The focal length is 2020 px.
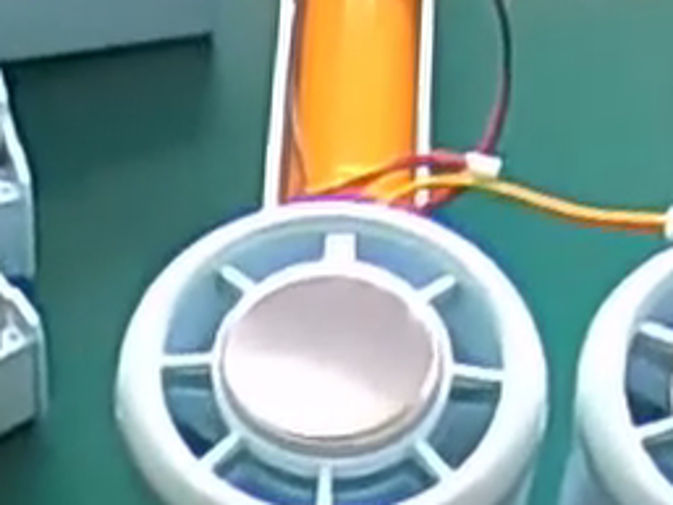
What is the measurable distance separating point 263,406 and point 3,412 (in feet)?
0.24

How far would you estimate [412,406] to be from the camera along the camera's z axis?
10.69 inches

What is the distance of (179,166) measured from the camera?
1.228 ft

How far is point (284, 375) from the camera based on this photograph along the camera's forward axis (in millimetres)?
273

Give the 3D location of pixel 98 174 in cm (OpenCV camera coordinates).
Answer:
(-4.4, -1.4, 37.3)

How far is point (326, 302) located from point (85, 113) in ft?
0.36

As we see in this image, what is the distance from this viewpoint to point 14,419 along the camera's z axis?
1.082 ft

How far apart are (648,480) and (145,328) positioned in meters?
0.07

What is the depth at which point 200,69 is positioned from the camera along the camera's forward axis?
0.37 m

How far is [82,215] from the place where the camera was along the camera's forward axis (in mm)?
372

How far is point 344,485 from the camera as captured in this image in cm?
26.7

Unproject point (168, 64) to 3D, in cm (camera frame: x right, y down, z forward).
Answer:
(-3.1, -3.5, 37.5)

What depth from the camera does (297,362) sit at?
27.4 centimetres

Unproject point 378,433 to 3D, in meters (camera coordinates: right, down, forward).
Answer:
(0.006, 0.024, 0.270)

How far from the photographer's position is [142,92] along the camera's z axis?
0.37 meters
